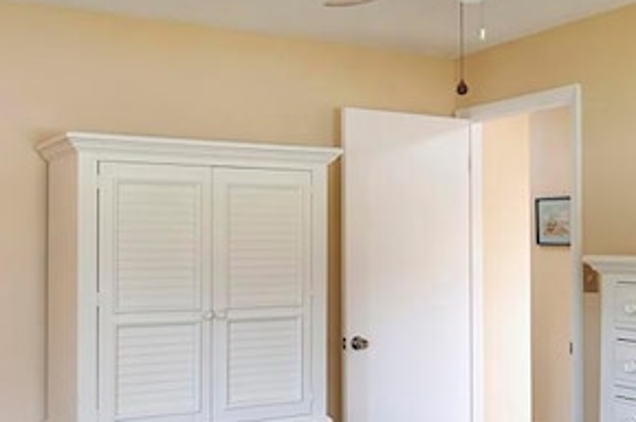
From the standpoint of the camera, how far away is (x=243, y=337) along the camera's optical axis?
349 centimetres

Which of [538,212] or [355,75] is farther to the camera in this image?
[538,212]

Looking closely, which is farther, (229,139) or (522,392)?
(522,392)

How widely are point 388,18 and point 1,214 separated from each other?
73.1 inches

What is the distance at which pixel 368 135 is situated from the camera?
14.1 feet

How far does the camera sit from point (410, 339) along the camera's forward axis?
14.2 feet

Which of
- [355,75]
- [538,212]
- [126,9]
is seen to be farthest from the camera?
[538,212]

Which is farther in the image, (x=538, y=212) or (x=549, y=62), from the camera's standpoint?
(x=538, y=212)

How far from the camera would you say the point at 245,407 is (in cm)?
347

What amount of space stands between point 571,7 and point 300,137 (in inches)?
54.1

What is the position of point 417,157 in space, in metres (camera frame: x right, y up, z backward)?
(0.51, 0.27, -4.41)

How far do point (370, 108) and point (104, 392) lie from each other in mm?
2042

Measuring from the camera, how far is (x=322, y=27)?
13.4 ft

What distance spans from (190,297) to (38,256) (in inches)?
27.5

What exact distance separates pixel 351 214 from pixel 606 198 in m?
1.20

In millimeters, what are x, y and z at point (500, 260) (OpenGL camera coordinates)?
(1037, -285, -4840)

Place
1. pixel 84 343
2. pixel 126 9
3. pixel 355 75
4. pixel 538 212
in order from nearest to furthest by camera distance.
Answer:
pixel 84 343 → pixel 126 9 → pixel 355 75 → pixel 538 212

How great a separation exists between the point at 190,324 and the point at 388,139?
4.97ft

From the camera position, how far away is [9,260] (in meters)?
3.54

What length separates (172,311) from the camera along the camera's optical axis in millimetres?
3351

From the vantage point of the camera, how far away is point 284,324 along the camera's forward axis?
11.8 feet

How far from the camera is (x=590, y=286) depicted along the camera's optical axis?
3.77m

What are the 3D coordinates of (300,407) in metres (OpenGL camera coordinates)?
(-0.07, -0.84, -3.59)
